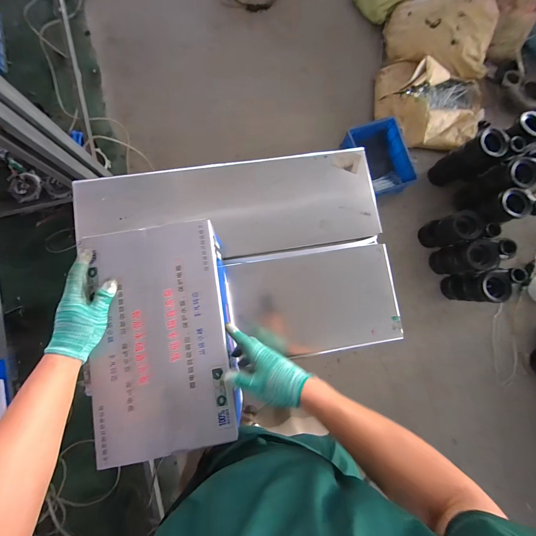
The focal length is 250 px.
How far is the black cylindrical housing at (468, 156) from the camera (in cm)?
129.1
